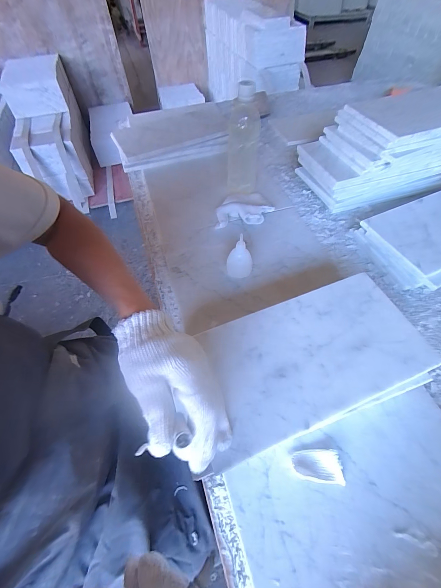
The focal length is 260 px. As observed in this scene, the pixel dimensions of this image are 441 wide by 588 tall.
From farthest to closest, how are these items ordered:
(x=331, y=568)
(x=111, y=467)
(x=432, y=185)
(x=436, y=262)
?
(x=432, y=185) → (x=436, y=262) → (x=111, y=467) → (x=331, y=568)

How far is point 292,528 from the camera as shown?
11.14 inches

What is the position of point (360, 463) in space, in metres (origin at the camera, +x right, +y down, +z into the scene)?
(0.173, 0.210, 0.316)

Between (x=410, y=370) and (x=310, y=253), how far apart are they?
27.1cm

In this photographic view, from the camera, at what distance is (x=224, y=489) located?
31.0cm

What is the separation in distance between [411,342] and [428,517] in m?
0.195

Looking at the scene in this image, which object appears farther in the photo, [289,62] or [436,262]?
[289,62]

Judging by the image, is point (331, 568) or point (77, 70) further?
point (77, 70)

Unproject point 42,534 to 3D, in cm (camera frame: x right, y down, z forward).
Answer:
(-18.4, 24.9, 26.3)

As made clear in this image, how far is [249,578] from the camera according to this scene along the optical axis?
0.884 ft

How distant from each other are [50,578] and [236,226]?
57.5cm

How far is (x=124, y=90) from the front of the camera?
206.1 cm

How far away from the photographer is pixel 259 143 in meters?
0.754

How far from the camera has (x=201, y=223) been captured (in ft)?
1.846

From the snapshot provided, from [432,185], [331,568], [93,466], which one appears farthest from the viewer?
[432,185]

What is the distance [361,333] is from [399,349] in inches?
1.82

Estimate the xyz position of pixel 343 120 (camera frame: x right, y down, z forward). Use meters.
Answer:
(0.258, -0.362, 0.541)

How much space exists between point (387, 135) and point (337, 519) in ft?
1.980

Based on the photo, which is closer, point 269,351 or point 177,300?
point 269,351

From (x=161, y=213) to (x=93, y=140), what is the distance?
64.06 inches

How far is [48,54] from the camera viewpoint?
6.188ft

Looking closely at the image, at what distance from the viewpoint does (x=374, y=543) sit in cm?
27.6

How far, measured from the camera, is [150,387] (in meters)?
0.218
